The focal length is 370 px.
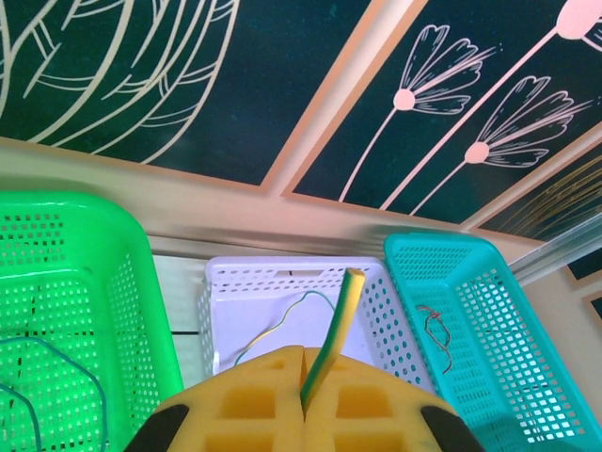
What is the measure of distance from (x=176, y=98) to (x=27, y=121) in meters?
0.131

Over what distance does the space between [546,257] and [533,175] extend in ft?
0.967

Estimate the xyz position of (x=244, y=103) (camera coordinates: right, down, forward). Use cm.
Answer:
(-5.1, -11.6, 34.4)

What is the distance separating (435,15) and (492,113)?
0.152 metres

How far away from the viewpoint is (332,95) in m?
0.352

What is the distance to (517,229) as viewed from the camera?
0.655 meters

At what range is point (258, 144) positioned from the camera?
1.278 feet

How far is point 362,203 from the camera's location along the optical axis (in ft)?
1.674

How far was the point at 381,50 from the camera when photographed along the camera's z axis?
32.0 cm

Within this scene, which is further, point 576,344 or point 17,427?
point 576,344

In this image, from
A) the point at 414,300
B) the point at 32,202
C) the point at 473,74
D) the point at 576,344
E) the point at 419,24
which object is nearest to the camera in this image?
the point at 419,24

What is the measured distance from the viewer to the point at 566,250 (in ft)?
2.303

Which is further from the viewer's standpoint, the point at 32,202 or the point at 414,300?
the point at 414,300

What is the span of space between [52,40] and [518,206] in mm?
627

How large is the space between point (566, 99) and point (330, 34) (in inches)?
11.30

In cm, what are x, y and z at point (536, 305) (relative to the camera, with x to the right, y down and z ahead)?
(48.5, 15.8, 75.3)

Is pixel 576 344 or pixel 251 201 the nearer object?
pixel 251 201

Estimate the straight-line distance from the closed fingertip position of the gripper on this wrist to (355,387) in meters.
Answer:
0.025

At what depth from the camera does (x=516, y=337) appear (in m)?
0.580

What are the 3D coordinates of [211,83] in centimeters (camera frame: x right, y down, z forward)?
(-7.6, -12.5, 32.1)

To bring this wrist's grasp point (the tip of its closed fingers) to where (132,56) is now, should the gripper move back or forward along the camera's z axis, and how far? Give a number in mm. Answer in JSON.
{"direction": "forward", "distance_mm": 197}

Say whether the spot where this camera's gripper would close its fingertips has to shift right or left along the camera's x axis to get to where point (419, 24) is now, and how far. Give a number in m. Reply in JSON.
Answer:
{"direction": "right", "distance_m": 0.098}

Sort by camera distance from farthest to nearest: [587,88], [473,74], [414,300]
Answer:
[414,300], [587,88], [473,74]

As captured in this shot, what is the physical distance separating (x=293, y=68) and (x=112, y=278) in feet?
0.896

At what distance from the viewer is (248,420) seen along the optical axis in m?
0.060

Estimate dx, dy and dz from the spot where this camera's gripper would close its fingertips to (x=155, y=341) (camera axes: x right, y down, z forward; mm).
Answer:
(-123, 62, 220)

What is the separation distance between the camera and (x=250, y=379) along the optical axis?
0.073m
